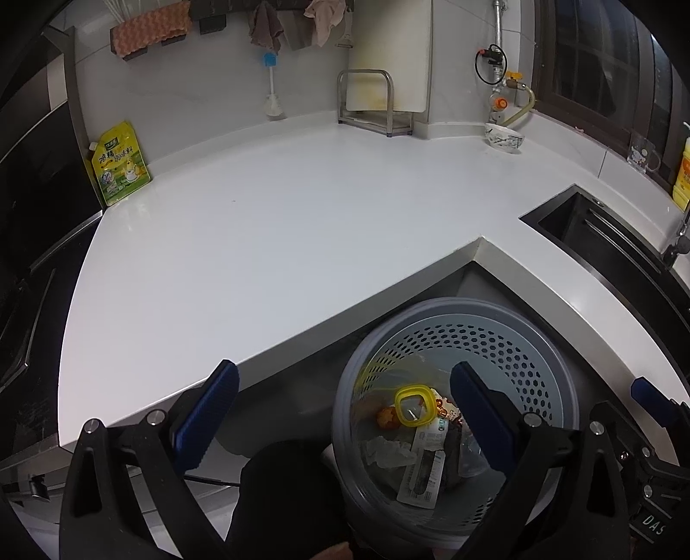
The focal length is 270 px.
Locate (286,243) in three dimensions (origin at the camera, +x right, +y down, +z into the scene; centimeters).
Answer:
(-5.8, -4.5, 25.6)

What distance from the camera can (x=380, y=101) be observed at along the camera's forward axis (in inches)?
19.92

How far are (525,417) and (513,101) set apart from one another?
34.94 inches

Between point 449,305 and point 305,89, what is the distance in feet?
2.144

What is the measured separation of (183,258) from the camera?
24.8 cm

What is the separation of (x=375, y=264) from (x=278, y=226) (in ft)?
0.392

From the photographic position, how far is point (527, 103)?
492mm

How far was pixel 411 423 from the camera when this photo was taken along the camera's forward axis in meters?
0.382

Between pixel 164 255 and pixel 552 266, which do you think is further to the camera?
pixel 164 255

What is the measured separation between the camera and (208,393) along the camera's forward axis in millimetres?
78

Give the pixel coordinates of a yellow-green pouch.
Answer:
[120,162]

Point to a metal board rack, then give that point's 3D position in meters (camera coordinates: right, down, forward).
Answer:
(367, 101), at (0.055, -0.471, 0.543)

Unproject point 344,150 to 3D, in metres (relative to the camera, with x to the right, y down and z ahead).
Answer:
(-0.001, -0.269, 0.465)

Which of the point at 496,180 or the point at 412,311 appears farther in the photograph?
the point at 496,180

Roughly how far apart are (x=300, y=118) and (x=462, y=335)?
0.656 meters

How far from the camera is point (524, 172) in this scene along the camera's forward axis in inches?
17.22

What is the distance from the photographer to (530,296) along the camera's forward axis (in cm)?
23.5

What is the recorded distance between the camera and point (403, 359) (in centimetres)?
33.1

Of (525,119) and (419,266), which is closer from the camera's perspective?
(419,266)
